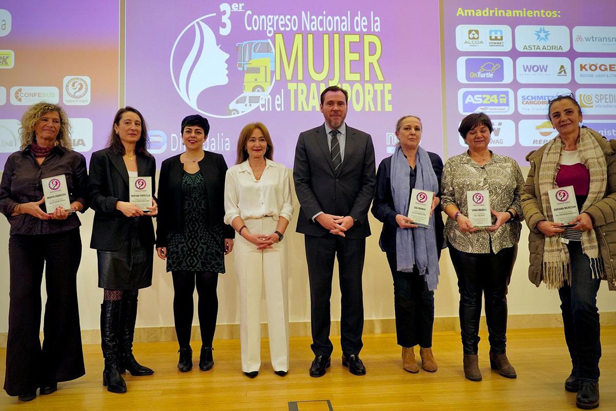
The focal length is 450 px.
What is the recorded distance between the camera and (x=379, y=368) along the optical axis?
121 inches

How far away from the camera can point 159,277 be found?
13.1ft

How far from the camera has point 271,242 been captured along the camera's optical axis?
9.64 ft

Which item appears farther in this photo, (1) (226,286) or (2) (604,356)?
(1) (226,286)

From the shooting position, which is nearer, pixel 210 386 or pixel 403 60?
pixel 210 386

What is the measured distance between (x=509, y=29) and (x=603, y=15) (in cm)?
98

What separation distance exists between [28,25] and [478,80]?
4104 mm

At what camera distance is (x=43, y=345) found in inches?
105

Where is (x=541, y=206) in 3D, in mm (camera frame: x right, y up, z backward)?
(1350, -7, -2615)

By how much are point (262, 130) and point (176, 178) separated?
67 centimetres

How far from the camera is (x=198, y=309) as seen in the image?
3.11 meters

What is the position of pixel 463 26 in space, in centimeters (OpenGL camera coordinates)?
(147, 168, -427)

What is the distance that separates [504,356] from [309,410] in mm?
1382

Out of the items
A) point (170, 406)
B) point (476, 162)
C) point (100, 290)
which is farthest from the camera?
point (100, 290)

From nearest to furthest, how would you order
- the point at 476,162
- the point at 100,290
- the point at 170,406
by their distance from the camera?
the point at 170,406
the point at 476,162
the point at 100,290

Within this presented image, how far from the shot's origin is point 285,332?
2988 millimetres

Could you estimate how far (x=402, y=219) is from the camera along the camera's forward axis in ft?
9.54

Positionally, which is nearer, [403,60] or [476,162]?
[476,162]

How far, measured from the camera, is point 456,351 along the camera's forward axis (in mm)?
3482

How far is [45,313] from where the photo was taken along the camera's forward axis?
8.80 ft

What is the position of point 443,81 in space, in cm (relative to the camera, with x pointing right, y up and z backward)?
(126, 115, -422)

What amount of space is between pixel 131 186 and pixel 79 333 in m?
0.93

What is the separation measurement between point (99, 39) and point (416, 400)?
3.85 metres
